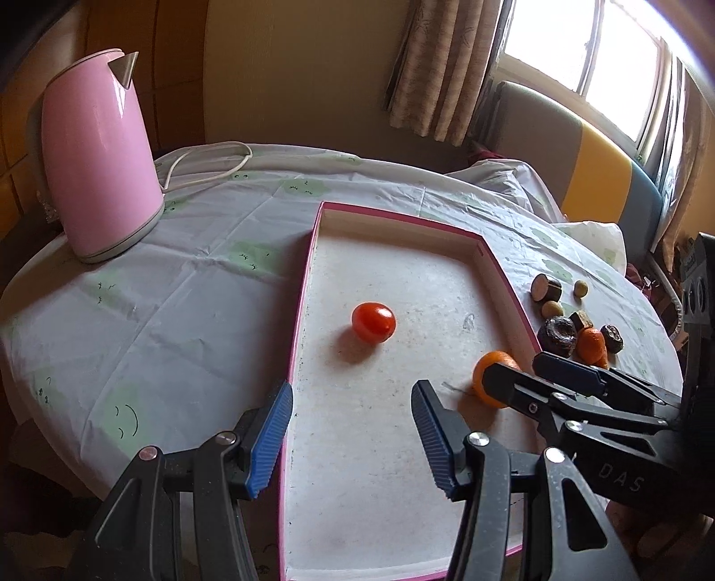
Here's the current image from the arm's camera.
- Which half of the picture would contain the orange at <495, 354>, left or right, after a flip that keeps the left and right edges where they are?
A) right B) left
- A
- Trading the positions of the orange at <495, 354> and the small red tomato at <373, 321>, which of them, the orange at <495, 354> or the small red tomato at <373, 321>, moves to the left?
A) the orange B) the small red tomato
- A
